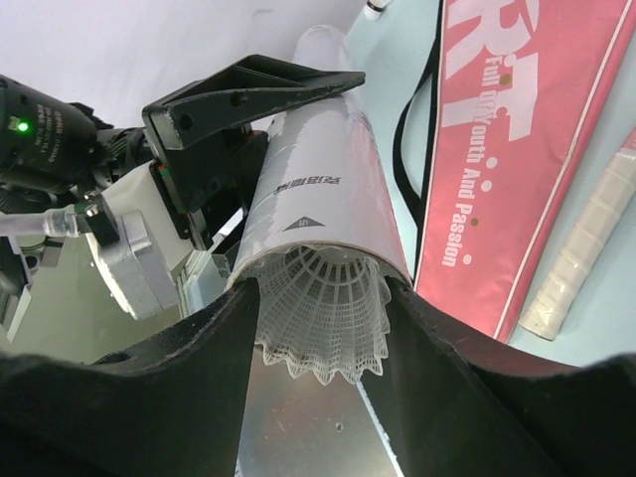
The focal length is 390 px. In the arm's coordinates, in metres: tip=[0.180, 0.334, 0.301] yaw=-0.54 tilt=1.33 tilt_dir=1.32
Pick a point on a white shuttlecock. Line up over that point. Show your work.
White shuttlecock: at (323, 322)
Spot straight below the gripper: (577, 325)
Gap right in the image ≈ -0.011 m
Gap up in the image ≈ -0.013 m
Image right, in the arm's axes = (cos(yaw), sin(yaw)) = (cos(-0.54), sin(-0.54)) = (0.858, -0.514)
Image up, in the arm's axes = (-sin(yaw), cos(yaw)) = (0.514, 0.858)
Move = gap right · image right + gap up · image up = -0.011 · (0.858, -0.514) + (-0.013) · (0.514, 0.858) = (-0.016, -0.005) m
Goal = tip + move = (0.180, 0.334) + (-0.016, -0.005) = (0.164, 0.329) m
Length of the move = √((-0.016)² + (-0.005)²) = 0.017 m
Lined up before the move (within 0.02 m)? 0.017 < 0.02, so yes
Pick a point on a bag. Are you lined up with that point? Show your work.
Bag: at (522, 72)
Spot straight below the gripper: (577, 325)
Gap right in the image ≈ 0.005 m, ignoring height (the point only appears left of the landing spot because of the viewpoint)
Gap up in the image ≈ 0.244 m
Image right, in the arm's axes = (cos(yaw), sin(yaw)) = (cos(-0.54), sin(-0.54)) = (0.858, -0.514)
Image up, in the arm's axes = (-sin(yaw), cos(yaw)) = (0.514, 0.858)
Move = gap right · image right + gap up · image up = 0.005 · (0.858, -0.514) + 0.244 · (0.514, 0.858) = (0.130, 0.207) m
Goal = tip + move = (0.180, 0.334) + (0.130, 0.207) = (0.310, 0.541) m
Length of the move = √(0.130² + 0.207²) = 0.244 m
Lined up (within 0.02 m)? 0.244 ≥ 0.02, so no
